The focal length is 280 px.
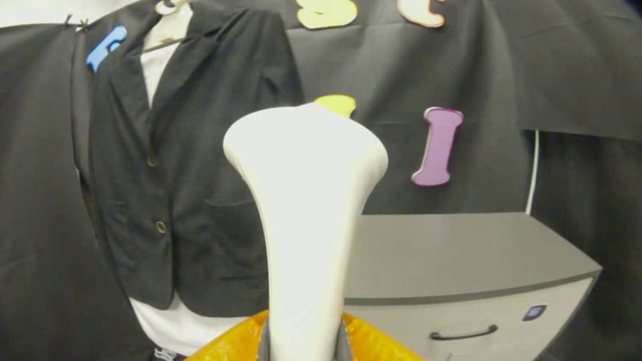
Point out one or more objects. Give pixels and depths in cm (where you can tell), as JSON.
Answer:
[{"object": "white shirt", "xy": [179, 324], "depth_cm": 42.9}, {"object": "black suit jacket", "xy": [179, 175], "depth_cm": 40.1}, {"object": "grey cabinet", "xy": [462, 268], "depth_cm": 35.1}, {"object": "white cable", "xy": [533, 176]}, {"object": "white garment steamer", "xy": [304, 235], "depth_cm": 12.7}]

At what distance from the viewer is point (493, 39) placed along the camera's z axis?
2.293 feet

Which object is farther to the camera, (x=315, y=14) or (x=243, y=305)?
(x=315, y=14)

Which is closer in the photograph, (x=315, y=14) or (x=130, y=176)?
(x=130, y=176)

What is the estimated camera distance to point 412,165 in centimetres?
87.2

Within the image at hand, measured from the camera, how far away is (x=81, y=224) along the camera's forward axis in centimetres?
81.3

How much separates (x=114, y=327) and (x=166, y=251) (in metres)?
1.16

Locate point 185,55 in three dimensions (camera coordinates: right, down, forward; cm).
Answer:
(-21.6, -24.3, 36.9)

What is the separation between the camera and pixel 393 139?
0.84m

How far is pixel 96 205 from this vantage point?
41.4 centimetres

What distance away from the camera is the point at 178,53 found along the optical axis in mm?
368

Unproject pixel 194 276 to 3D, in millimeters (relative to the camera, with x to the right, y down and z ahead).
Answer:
(-219, 187, 414)

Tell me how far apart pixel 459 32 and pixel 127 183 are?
3.510 feet

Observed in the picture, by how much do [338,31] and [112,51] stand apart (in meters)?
0.66

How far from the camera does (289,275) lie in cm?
11.9

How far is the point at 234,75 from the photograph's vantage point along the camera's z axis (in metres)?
0.39

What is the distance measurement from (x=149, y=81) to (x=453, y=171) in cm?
90.5
